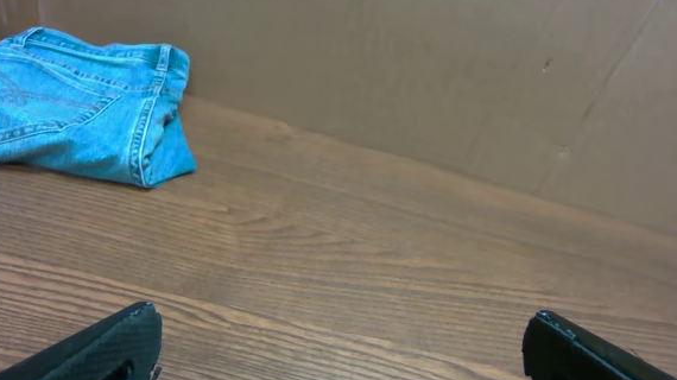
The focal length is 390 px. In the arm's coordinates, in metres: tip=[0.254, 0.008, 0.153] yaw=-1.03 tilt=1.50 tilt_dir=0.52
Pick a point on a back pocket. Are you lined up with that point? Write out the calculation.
Back pocket: at (29, 102)
Where the gripper would land if lowered straight down: below the picture
Gap right in the picture ≈ -0.273 m
Gap up in the picture ≈ 0.284 m
Picture right, in the arm's axes = (cos(yaw), sin(yaw)) = (cos(-1.03), sin(-1.03)) = (0.515, -0.857)
Picture up, in the arm's axes = (-sin(yaw), cos(yaw)) = (0.857, 0.515)
Move = gap right * picture right + gap up * picture up = -0.273 * (0.515, -0.857) + 0.284 * (0.857, 0.515) = (0.103, 0.380) m
New position = tip + move = (0.254, 0.008) + (0.103, 0.380) = (0.357, 0.388) m
Length of the move = sqrt(0.103^2 + 0.380^2) = 0.394 m
Lined up (within 0.02 m)? 0.394 >= 0.02, so no
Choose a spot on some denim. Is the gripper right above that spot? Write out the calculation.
Denim: at (71, 105)
Where the gripper would land if lowered straight down: below the picture
Gap right in the picture ≈ -0.250 m
Gap up in the picture ≈ 0.309 m
Picture right, in the arm's axes = (cos(yaw), sin(yaw)) = (cos(-1.03), sin(-1.03)) = (0.515, -0.857)
Picture up, in the arm's axes = (-sin(yaw), cos(yaw)) = (0.857, 0.515)
Move = gap right * picture right + gap up * picture up = -0.250 * (0.515, -0.857) + 0.309 * (0.857, 0.515) = (0.136, 0.373) m
New position = tip + move = (0.254, 0.008) + (0.136, 0.373) = (0.390, 0.381) m
Length of the move = sqrt(0.136^2 + 0.373^2) = 0.397 m
Lined up (within 0.02 m)? 0.397 >= 0.02, so no
